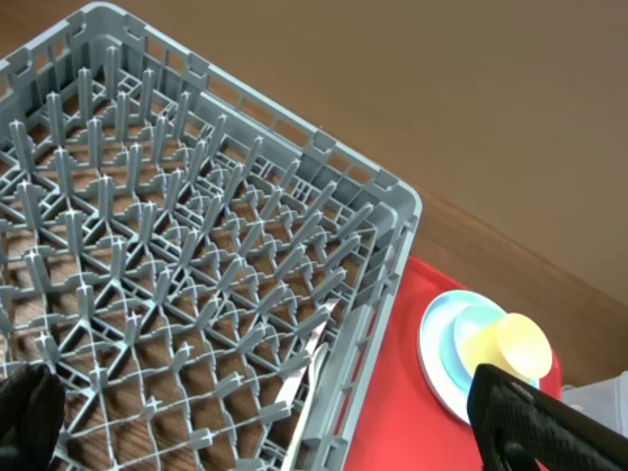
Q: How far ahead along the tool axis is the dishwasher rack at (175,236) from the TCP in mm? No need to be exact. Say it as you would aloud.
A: three hundred ninety-one millimetres
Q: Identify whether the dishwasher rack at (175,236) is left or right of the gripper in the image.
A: left
